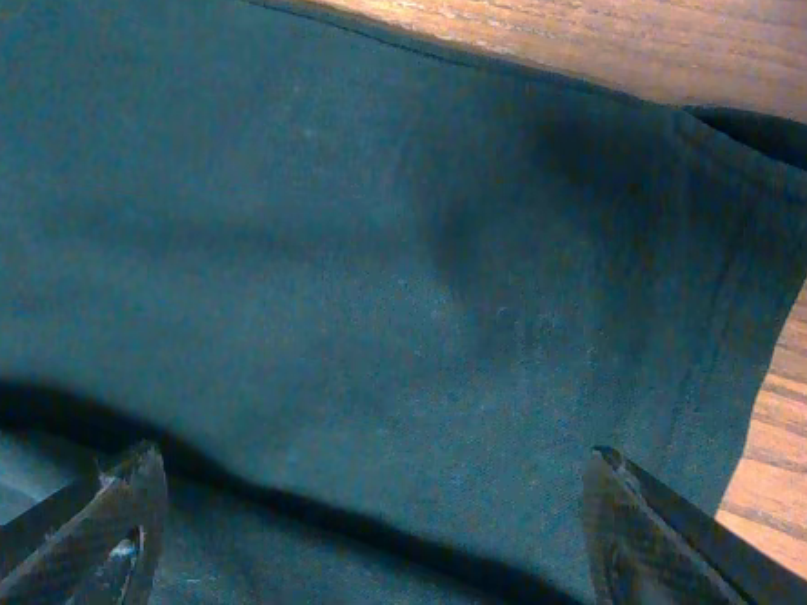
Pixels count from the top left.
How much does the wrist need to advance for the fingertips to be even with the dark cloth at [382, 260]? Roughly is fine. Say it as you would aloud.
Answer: Nine centimetres.
